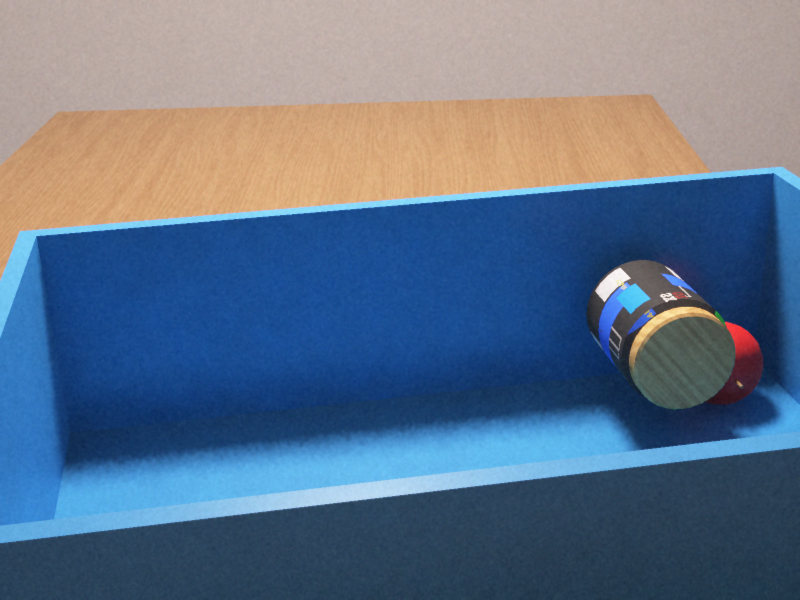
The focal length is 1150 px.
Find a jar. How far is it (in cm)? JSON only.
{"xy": [661, 334], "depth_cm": 80.4}
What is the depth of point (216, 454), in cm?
87.1
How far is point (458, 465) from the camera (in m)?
0.85
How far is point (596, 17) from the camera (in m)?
3.26
